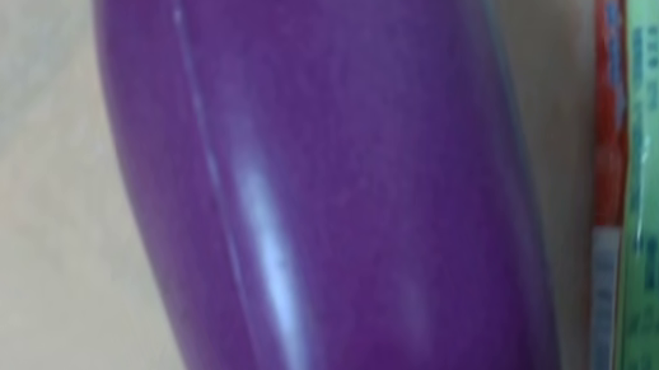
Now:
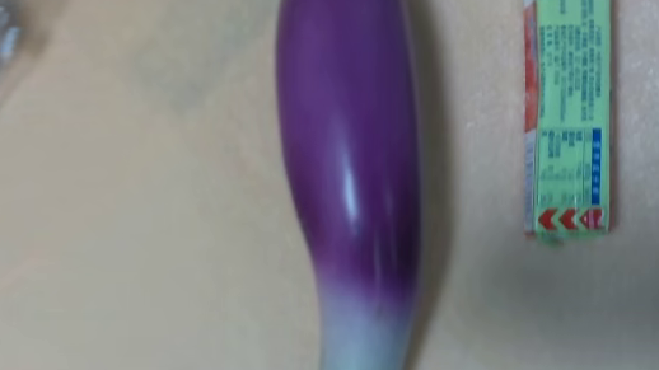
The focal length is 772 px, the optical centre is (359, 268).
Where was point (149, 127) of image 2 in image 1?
out of view
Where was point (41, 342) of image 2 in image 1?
out of view
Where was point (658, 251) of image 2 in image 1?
out of view
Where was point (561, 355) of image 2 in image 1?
out of view
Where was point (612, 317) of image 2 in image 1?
out of view
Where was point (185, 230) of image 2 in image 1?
out of view
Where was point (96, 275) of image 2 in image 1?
out of view
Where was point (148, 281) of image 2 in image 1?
out of view
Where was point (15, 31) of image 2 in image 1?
out of view
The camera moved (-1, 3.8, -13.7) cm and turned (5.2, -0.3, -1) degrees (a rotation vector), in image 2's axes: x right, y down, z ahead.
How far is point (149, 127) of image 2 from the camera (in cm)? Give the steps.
In image 1: out of view, so can't triangulate
Estimated depth ≈ 24.6 cm
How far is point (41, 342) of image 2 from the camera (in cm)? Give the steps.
In image 1: out of view, so can't triangulate
Estimated depth ≈ 23.7 cm
